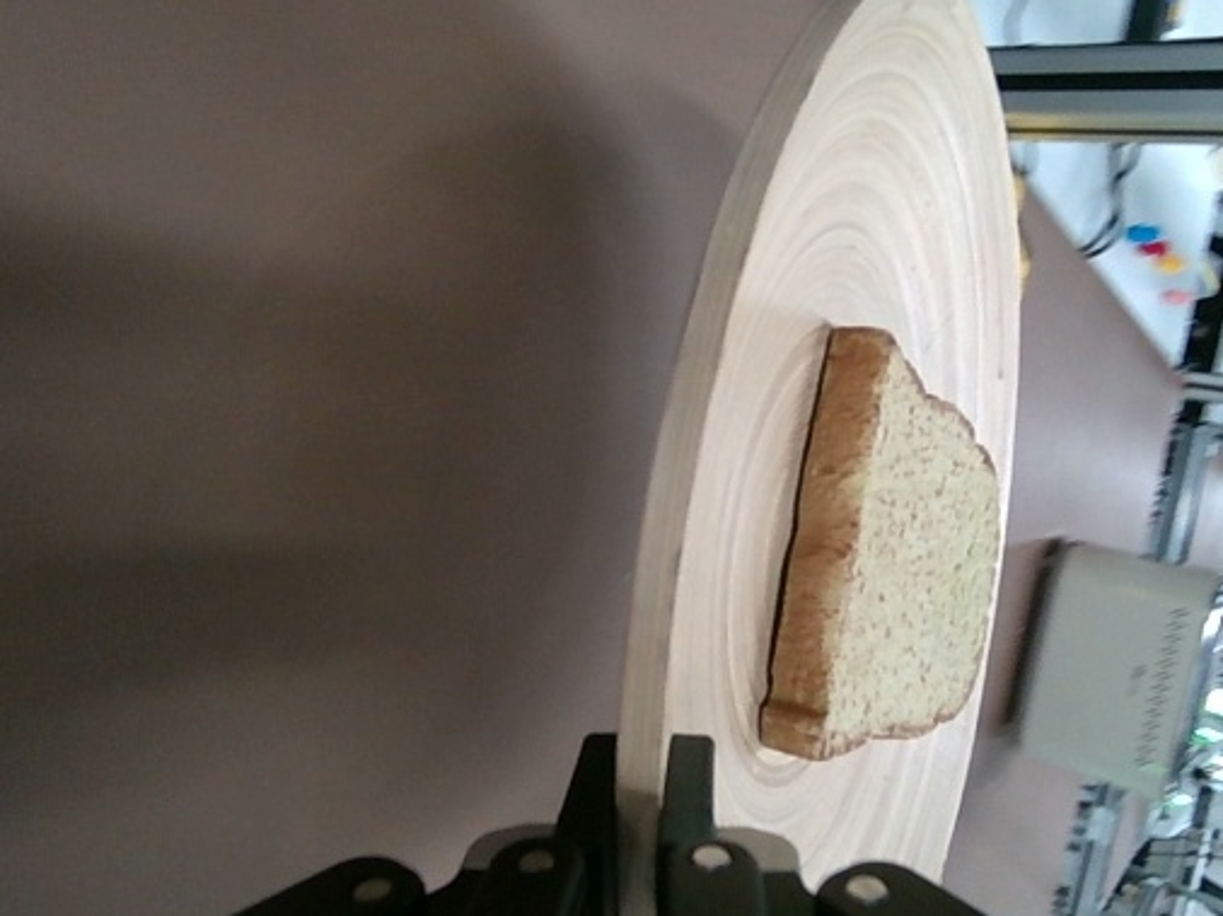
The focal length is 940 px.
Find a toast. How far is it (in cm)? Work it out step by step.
Pixel: (902, 547)
Endpoints: (859, 745), (922, 388)
Size in pixels = sqrt((922 - 859)^2 + (745 - 388)^2) = 363 px
Physical size ≈ 10.4 cm
Distance from the camera = focal length * physical size / size in pixels = 940 * 10.4 / 363 = 26.9 cm
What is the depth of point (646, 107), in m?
0.359
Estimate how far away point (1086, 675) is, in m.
0.996
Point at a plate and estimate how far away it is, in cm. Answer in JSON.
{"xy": [868, 242], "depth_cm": 25.1}
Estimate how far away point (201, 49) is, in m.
0.224
